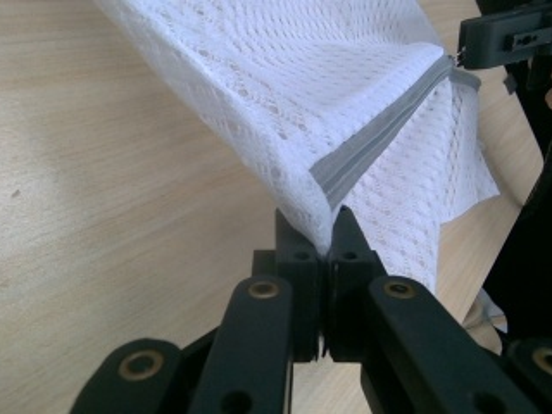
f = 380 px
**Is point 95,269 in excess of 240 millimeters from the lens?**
No.

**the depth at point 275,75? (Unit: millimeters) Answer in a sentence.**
Point 275,75 appears at a camera distance of 170 millimeters.

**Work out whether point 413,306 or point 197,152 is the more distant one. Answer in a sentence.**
Checking point 413,306 against point 197,152, the farther from the camera turns out to be point 197,152.

